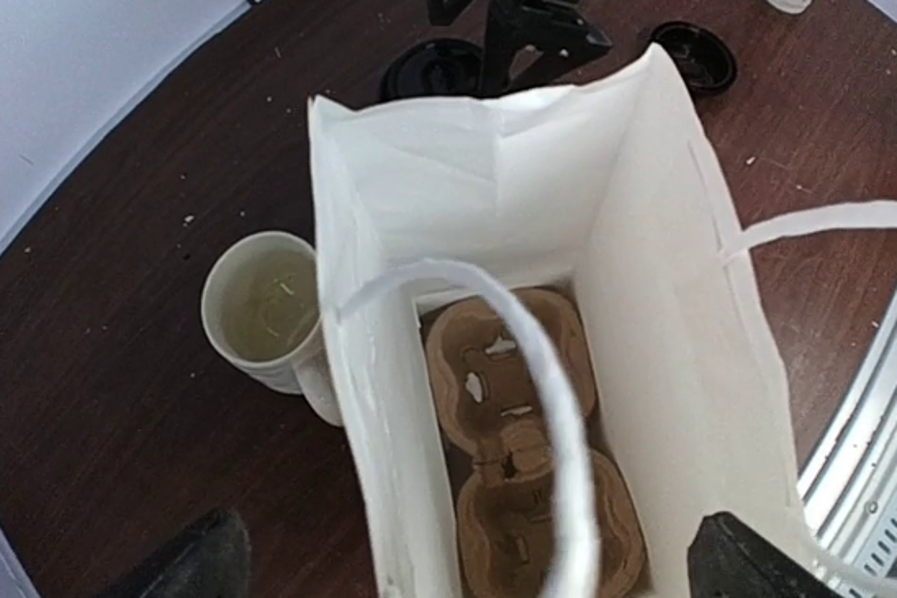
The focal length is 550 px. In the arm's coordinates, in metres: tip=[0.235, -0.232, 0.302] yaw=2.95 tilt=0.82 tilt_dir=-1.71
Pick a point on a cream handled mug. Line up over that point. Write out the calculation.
Cream handled mug: pixel (259, 307)
Where the gripper would land: (493, 502)
Offset right in the image ≈ -0.168 m
Offset up in the image ≈ 0.131 m
Image right, in the arm's axes = (cos(yaw), sin(yaw)) = (cos(2.95), sin(2.95)) = (-0.982, 0.190)
Image up, in the arm's axes = (-sin(yaw), cos(yaw)) = (-0.190, -0.982)
Move = offset right × image right + offset up × image up = -0.168 × (-0.982, 0.190) + 0.131 × (-0.190, -0.982) = (0.140, -0.161) m
Goal = tip + move = (0.235, -0.232) + (0.140, -0.161) = (0.375, -0.393) m
Length of the move = √(0.140² + (-0.161)²) = 0.213 m
Lined up already (within 0.02 m)? 0.213 ≥ 0.02, so no
